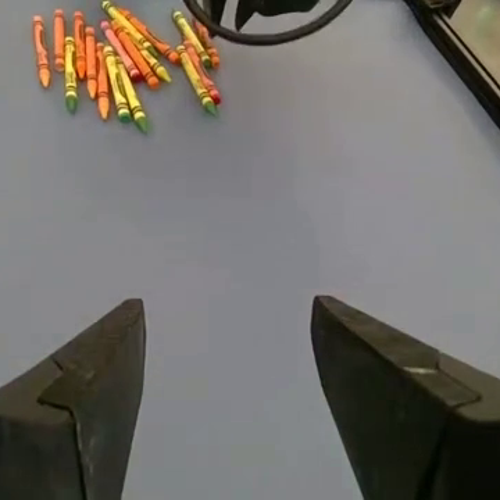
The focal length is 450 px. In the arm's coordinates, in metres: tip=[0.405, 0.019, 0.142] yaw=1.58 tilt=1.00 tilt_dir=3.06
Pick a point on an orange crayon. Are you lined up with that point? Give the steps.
Orange crayon: pixel (42, 63)
Where the gripper would land if lowered straight down: (163, 454)
Gap right in the image: about -0.110 m
Gap up in the image: about 0.286 m
Image right, in the arm's axes = (cos(yaw), sin(yaw)) = (cos(1.58), sin(1.58)) = (-0.009, 1.000)
Image up, in the arm's axes = (-sin(yaw), cos(yaw)) = (-1.000, -0.009)
Move = gap right * image right + gap up * image up = -0.110 * (-0.009, 1.000) + 0.286 * (-1.000, -0.009) = (-0.285, -0.113) m
Goal = tip + move = (0.405, 0.019) + (-0.285, -0.113) = (0.120, -0.094) m
Length of the move = sqrt((-0.285)^2 + (-0.113)^2) = 0.307 m
Lined up (within 0.02 m)? 0.307 >= 0.02, so no
